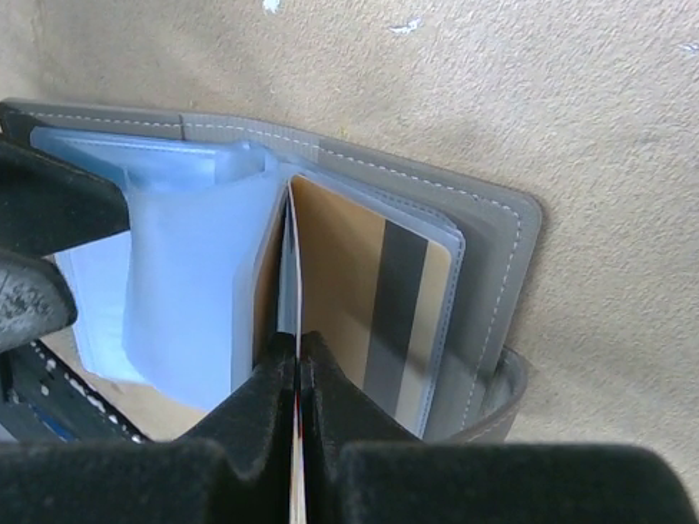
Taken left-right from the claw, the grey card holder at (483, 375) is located 0.048 metres to the right.
